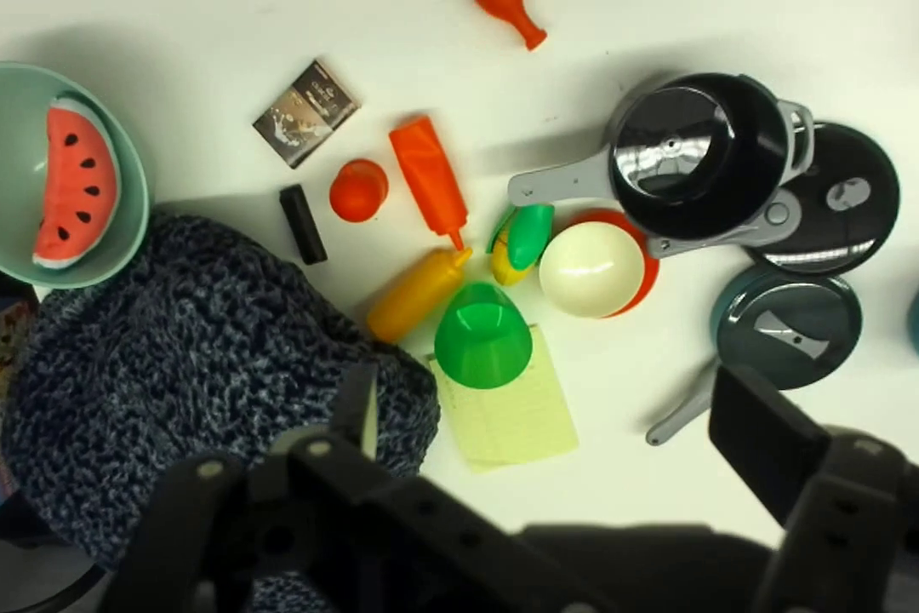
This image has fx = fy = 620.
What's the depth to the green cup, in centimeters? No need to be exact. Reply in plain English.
Relative to the camera, the green cup sits at a depth of 54cm.

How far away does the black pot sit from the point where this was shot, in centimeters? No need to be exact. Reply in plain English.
From the lens, the black pot is about 48cm away.

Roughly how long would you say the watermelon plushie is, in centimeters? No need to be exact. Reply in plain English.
A ruler laid along the watermelon plushie would read about 11cm.

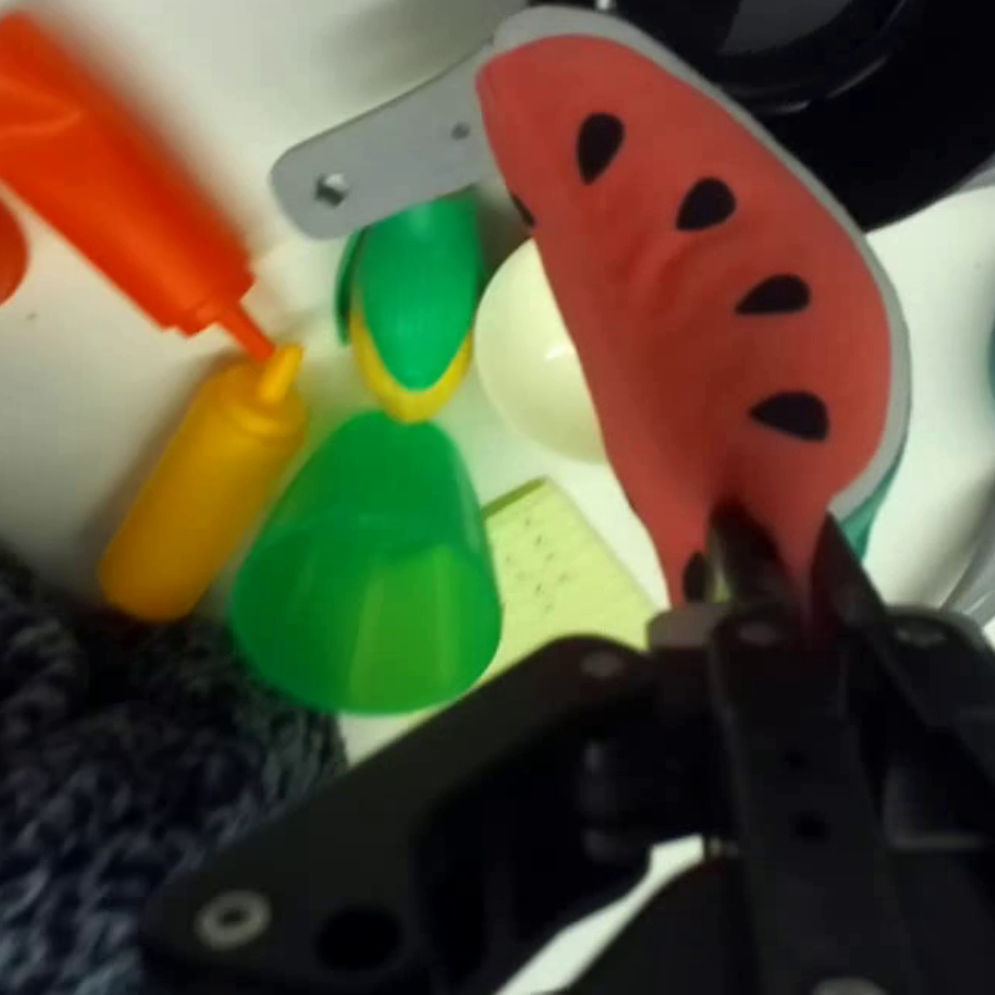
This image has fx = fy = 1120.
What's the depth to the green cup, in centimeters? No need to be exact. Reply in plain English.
Relative to the camera, the green cup sits at a depth of 38cm.

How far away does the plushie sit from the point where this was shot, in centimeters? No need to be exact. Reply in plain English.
From the lens, the plushie is about 18cm away.

